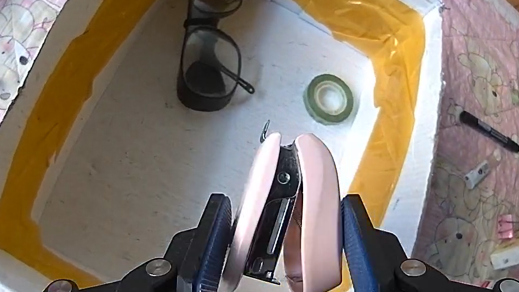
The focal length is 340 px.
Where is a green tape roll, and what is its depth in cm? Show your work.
Pixel: (329, 100)
Edges: (310, 81), (347, 118)
Size in the image = sqrt((347 - 310)^2 + (118 - 81)^2) = 52 px
Physical size ≈ 4.9 cm
Distance from the camera = focal length * physical size / size in the image = 340 * 4.9 / 52 = 32.0 cm
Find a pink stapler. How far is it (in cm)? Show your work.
Pixel: (289, 204)
Edges: (239, 208), (339, 222)
Size in the image = sqrt((339 - 239)^2 + (222 - 208)^2) = 101 px
Physical size ≈ 3.3 cm
Distance from the camera = focal length * physical size / size in the image = 340 * 3.3 / 101 = 11.1 cm
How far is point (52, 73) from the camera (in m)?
0.161
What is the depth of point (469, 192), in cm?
35.7
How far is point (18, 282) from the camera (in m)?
0.111
